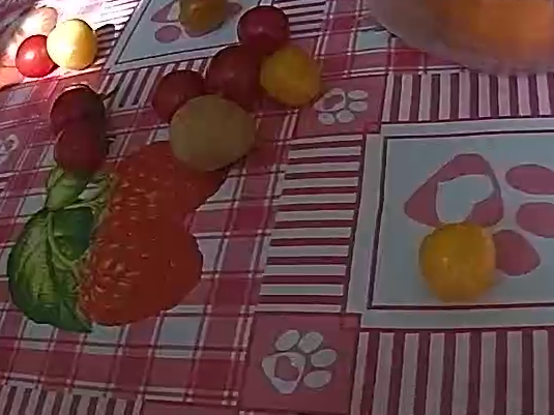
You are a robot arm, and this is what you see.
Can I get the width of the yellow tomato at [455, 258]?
Just about 19 mm.
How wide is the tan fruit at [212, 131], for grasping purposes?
My estimate is 27 mm.
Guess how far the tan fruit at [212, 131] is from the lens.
That's 193 mm.
